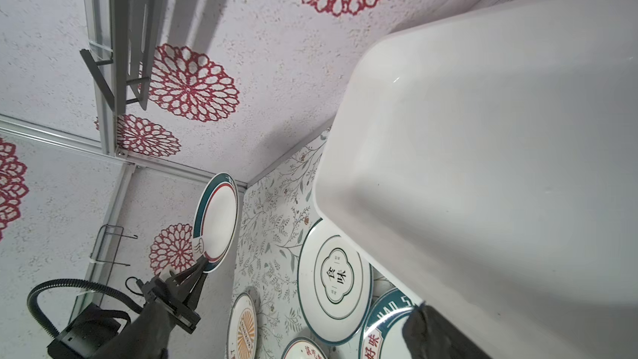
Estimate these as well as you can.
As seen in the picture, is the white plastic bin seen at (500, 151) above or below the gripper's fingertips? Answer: above
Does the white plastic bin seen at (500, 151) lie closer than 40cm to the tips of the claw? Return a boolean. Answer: true
